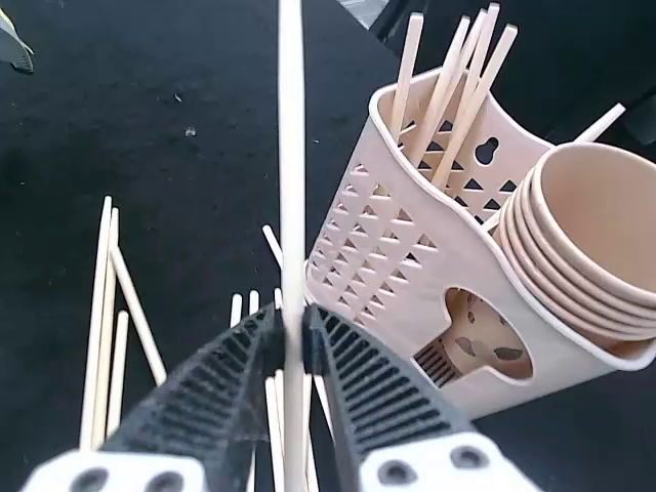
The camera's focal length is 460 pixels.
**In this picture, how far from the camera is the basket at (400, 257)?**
About 0.226m.

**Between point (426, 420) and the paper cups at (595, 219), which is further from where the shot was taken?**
The paper cups at (595, 219).

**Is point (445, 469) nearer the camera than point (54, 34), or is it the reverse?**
Point (445, 469).

